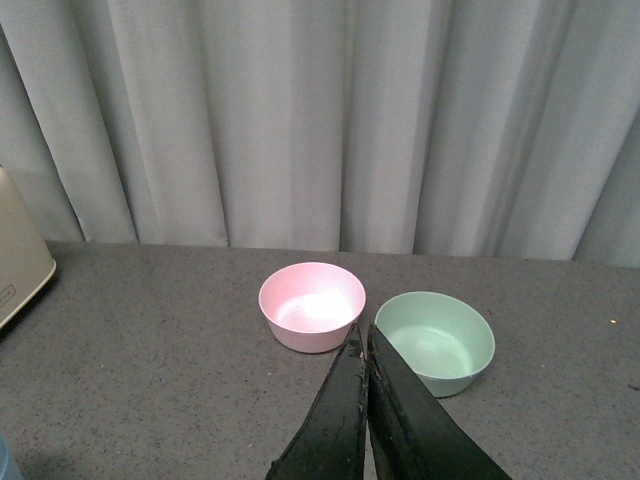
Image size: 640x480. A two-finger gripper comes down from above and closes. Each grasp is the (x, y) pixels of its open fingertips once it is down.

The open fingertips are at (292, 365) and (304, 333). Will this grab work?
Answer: Yes

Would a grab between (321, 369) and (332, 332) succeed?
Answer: Yes

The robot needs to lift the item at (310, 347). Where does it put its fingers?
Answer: [[277, 358], [295, 324]]

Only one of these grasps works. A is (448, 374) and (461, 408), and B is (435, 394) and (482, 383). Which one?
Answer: A

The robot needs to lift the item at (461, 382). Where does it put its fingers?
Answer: [[442, 375], [463, 408]]

